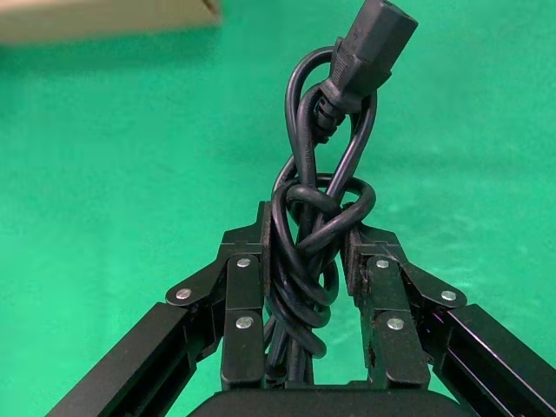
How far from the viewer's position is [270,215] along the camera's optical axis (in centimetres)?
15.2

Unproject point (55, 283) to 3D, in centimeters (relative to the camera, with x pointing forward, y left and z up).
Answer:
(29.3, 17.2, -5.8)

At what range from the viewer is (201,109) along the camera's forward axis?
0.865 feet

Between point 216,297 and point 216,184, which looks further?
point 216,184

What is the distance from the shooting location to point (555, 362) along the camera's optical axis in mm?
241

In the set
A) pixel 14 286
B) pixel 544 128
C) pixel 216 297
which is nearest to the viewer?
pixel 216 297

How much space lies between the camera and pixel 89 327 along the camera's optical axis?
11.49 inches

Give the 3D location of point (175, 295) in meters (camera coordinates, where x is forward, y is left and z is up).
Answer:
(0.111, 0.030, -0.026)

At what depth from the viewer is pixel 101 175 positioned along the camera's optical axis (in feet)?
0.919

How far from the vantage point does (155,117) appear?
270 millimetres

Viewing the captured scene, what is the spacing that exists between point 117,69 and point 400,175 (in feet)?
0.691

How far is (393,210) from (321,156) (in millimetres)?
60

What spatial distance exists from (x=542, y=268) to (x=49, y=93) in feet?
1.192

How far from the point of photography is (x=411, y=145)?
0.797 ft

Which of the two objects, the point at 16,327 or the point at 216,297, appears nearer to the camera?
the point at 216,297

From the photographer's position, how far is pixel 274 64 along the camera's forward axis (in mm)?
253

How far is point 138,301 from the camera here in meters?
0.283

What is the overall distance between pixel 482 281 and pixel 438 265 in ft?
0.099

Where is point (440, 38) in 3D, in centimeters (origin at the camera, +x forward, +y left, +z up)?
(23.5, -10.2, 10.7)

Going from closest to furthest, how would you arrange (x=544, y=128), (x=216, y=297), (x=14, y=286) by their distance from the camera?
1. (x=216, y=297)
2. (x=544, y=128)
3. (x=14, y=286)

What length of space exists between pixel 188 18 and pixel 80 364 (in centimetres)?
27.0

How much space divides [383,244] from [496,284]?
154 millimetres
